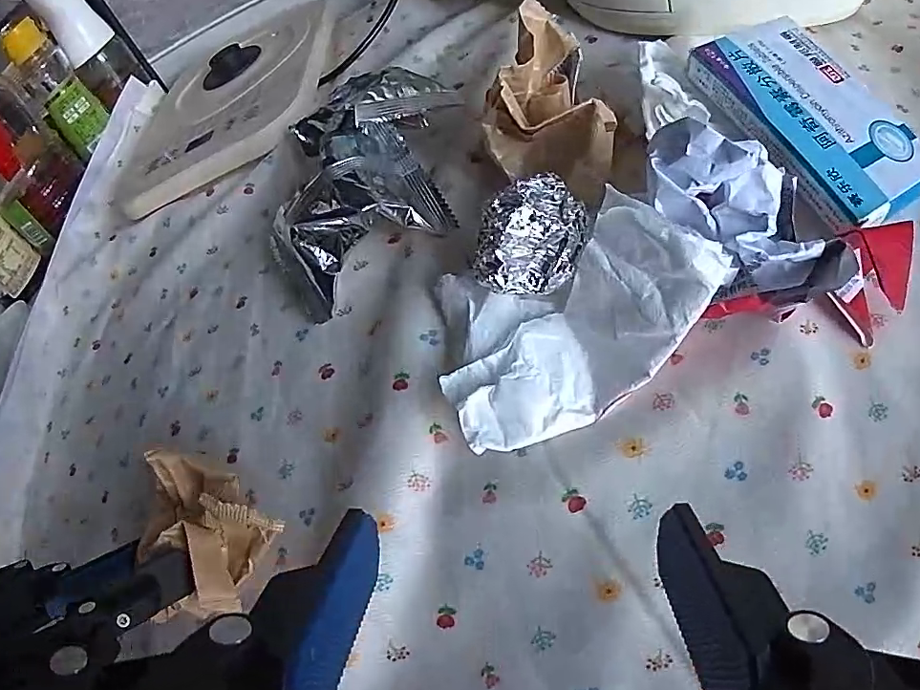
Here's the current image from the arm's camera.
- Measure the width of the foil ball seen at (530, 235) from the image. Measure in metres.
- 0.037 metres or so.
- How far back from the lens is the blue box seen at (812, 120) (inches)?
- Approximately 8.0 inches.
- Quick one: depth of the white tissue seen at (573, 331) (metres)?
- Depth: 0.214 metres.
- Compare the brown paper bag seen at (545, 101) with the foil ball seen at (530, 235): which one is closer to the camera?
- The foil ball is nearer.
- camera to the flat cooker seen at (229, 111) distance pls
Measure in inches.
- It's 14.0 inches away.
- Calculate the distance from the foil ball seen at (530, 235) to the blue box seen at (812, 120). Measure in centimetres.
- Roughly 12.8 centimetres in a straight line.
